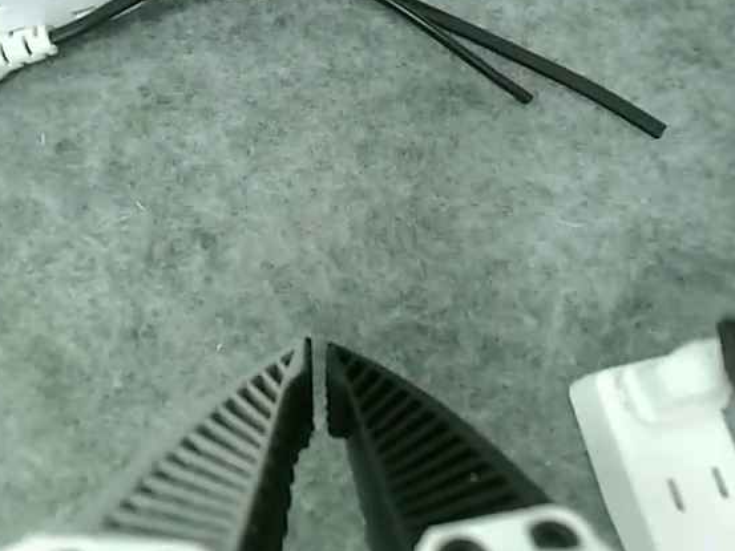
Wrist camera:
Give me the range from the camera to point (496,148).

18.5 centimeters

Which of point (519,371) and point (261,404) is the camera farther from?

point (519,371)

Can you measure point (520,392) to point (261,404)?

9.4 centimeters

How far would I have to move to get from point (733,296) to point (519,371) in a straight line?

7.2 centimeters

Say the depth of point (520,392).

17.5 centimeters

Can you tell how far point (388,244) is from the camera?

17.8 centimeters

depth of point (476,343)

17.6 centimeters

